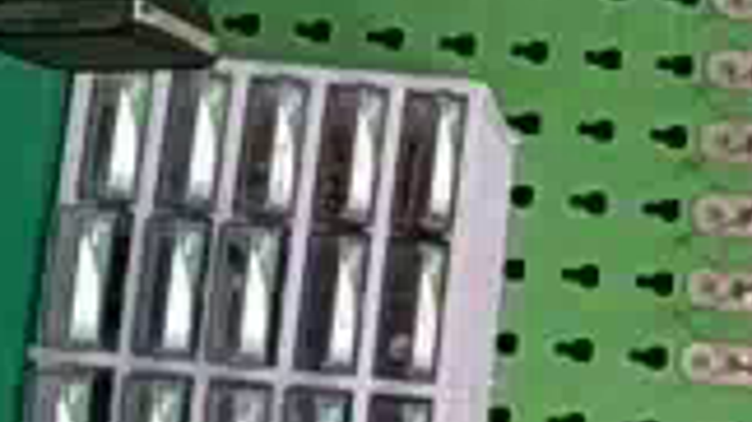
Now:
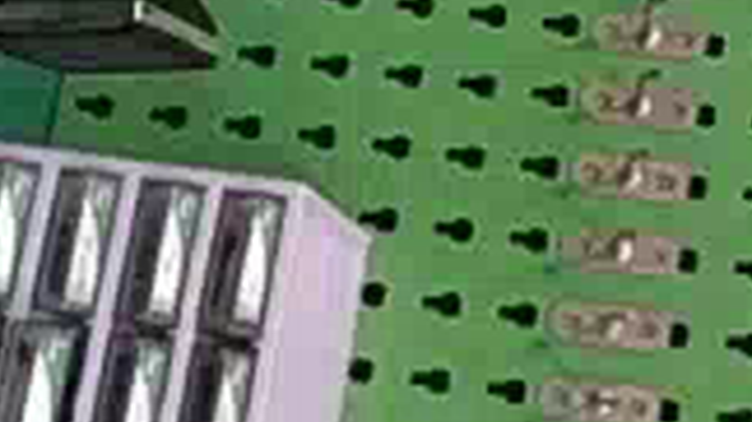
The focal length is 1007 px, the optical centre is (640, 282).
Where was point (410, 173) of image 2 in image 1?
[550, 78]
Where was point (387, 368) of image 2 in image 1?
[539, 267]
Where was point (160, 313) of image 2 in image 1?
[356, 210]
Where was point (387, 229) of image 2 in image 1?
[532, 133]
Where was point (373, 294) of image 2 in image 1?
[522, 196]
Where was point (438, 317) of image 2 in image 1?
[586, 216]
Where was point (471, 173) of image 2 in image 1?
[609, 75]
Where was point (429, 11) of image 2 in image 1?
out of view
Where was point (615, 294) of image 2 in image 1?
out of view
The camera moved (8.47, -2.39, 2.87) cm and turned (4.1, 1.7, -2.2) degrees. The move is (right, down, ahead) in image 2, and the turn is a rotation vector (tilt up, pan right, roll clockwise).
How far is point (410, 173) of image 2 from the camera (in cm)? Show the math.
Match in image 1: (550, 78)
Lens distortion: small
Without the rotation = (550, 78) rotated by (-4.1, -1.7, 2.2) degrees = (528, 148)
Shift in x = 528 - 410 = 118 px
Pixels from centre = 528 - 640 = -112 px
Depth = (focal length * move right - pixels from centre * move ahead) / shift = (1007 * 8.47 - (-112) * 2.87) / 118 = (8529.29 - (-321.44)) / 118 = 8850.73 / 118 = 75.0 cm
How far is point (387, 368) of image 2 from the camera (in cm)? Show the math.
Match in image 1: (539, 267)
Lens distortion: small
Without the rotation = (539, 267) rotated by (-4.1, -1.7, 2.2) degrees = (508, 335)
Shift in x = 508 - 387 = 121 px
Pixels from centre = 508 - 640 = -132 px
Depth = (focal length * move right - pixels from centre * move ahead) / shift = (1007 * 8.47 - (-132) * 2.87) / 121 = (8529.29 - (-378.84)) / 121 = 8908.13 / 121 = 73.6 cm
